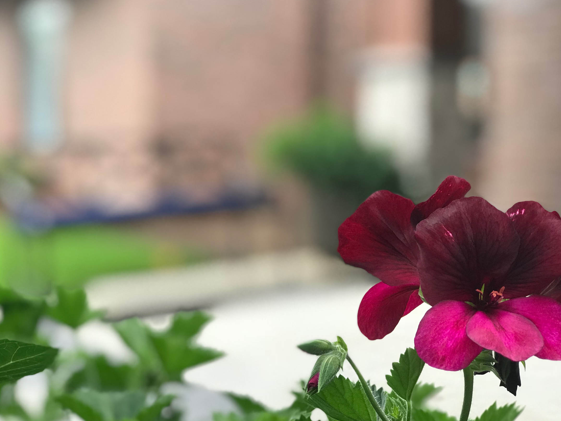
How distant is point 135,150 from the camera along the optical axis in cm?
576

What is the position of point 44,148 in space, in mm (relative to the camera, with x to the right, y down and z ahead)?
(-2313, -605, 6599)

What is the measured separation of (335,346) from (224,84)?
5.77m

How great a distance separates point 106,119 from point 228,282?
2.35 meters

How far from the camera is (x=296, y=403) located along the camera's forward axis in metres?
0.29

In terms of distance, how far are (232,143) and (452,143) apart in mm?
2061

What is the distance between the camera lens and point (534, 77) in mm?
2999

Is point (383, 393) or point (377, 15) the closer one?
point (383, 393)

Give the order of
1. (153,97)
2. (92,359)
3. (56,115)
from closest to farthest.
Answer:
(92,359), (153,97), (56,115)

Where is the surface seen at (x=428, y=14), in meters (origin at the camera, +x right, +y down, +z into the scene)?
(1.09, -1.44, 4.94)

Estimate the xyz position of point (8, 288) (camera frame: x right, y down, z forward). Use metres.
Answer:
(-0.14, 0.04, 0.34)

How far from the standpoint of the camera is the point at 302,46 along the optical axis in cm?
590

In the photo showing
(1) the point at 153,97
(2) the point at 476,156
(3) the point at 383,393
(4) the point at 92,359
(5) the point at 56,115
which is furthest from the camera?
(5) the point at 56,115

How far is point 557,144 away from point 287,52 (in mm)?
3387

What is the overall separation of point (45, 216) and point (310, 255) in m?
1.88

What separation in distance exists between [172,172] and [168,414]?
5677 mm

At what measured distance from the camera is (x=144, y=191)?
5.87 meters

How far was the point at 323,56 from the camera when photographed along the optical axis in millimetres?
5906

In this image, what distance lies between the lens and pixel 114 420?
288 mm

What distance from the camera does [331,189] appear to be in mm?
3904

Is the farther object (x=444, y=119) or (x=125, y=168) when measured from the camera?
(x=125, y=168)

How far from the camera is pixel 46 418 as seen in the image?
0.34 metres
